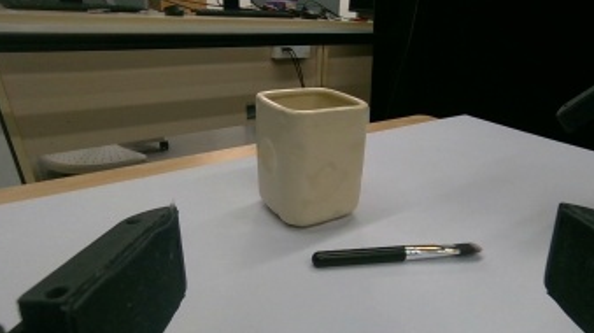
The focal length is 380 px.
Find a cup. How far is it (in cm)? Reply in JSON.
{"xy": [312, 120], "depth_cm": 29.7}
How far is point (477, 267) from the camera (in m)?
0.30
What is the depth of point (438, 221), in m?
0.37
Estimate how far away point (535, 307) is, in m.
0.26
